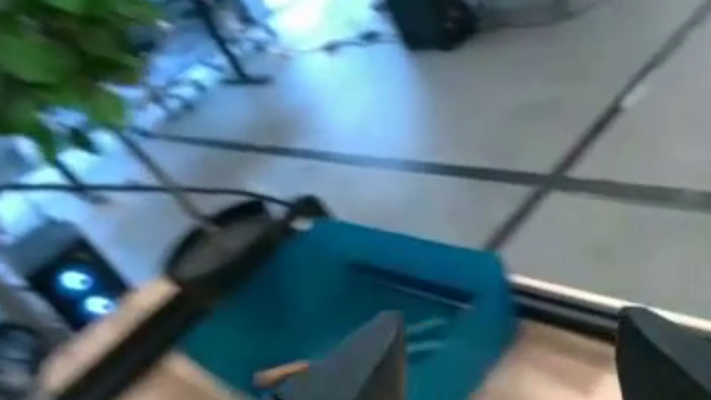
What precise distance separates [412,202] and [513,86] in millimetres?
847

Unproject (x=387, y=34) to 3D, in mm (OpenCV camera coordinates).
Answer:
(228, -1088, 4334)

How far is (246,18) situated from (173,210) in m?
1.990

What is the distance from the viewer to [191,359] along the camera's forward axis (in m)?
0.578

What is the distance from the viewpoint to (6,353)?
8.103ft

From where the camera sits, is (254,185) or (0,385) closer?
(0,385)

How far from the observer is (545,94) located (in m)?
2.698

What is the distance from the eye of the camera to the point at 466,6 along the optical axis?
3.613 metres

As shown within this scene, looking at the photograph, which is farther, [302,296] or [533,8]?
[533,8]

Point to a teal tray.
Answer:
[375,303]

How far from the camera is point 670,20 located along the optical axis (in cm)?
270.5

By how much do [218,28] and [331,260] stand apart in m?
4.539

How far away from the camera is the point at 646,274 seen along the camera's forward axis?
160.4 cm

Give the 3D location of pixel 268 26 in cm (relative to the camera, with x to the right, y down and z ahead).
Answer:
(-60.7, -126.5, 496.2)

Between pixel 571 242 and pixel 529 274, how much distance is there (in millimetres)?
162

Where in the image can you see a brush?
(284, 371)

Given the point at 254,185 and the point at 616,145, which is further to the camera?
the point at 254,185

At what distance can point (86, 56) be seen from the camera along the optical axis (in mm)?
504

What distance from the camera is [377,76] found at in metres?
3.856
